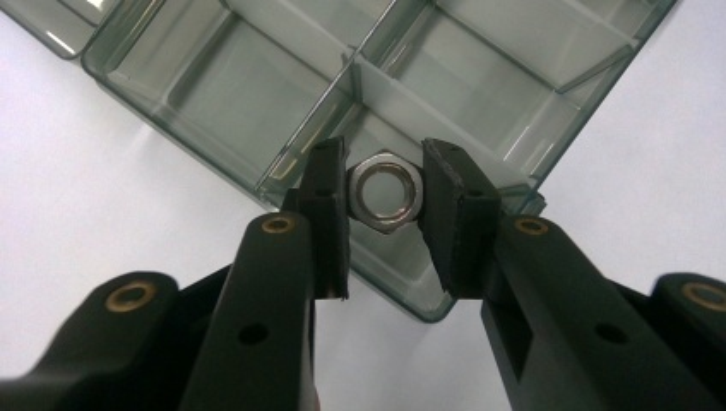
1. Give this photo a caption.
A black gripper holds a hex nut above a clear divided plastic box.
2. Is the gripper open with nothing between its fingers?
No, there is a metal nut between its fingers.
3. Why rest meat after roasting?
Resting helps the meat keep its juices when it is sliced.
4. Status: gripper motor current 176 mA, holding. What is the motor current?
The motor current is 176 mA.
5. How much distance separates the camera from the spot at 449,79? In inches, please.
5.8 in
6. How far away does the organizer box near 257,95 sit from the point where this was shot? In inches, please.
5.9 in
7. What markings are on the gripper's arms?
They have brass-coloured rings and dark round holes.
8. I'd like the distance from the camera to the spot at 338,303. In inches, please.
5.8 in
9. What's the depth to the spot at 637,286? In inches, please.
5.7 in
